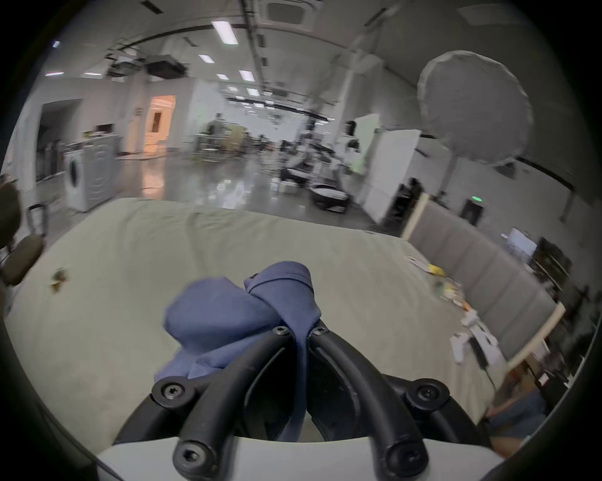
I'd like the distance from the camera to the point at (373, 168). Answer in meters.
roughly 3.094m
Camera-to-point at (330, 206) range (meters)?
roughly 2.865m
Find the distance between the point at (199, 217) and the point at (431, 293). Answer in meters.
roughly 1.170m
